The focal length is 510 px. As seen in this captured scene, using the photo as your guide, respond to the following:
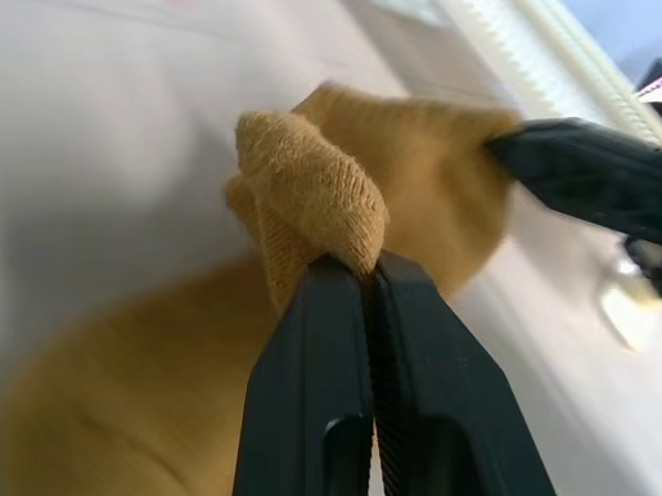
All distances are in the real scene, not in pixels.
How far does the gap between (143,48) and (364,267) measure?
0.16 meters

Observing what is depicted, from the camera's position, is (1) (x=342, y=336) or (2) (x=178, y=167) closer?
(1) (x=342, y=336)

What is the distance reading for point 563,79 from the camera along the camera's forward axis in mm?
335

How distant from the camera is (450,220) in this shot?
169 millimetres

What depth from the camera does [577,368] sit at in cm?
29.7

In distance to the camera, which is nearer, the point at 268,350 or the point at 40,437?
the point at 268,350

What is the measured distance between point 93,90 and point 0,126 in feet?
0.13

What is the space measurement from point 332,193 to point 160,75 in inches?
5.37

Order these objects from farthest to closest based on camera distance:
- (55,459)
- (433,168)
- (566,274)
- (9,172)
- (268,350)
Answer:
(566,274) > (433,168) > (9,172) > (55,459) > (268,350)

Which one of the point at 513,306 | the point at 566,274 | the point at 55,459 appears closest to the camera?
the point at 55,459

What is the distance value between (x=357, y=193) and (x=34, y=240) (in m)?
0.09

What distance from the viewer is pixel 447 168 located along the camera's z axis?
0.17 meters

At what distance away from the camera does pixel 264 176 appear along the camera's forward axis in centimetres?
10.2

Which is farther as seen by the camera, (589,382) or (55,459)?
(589,382)

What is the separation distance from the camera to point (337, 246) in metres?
0.09

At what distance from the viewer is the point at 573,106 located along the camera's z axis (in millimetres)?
336

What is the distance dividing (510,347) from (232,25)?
217 millimetres

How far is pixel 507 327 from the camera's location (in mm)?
268

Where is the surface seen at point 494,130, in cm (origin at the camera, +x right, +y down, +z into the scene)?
(5.6, -4.1, 17.4)

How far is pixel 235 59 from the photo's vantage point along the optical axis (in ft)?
0.78

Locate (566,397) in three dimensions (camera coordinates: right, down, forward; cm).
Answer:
(12.1, 7.7, 26.7)

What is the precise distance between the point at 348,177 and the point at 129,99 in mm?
119

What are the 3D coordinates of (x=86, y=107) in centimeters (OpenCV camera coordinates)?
(-8.0, -4.6, 16.0)
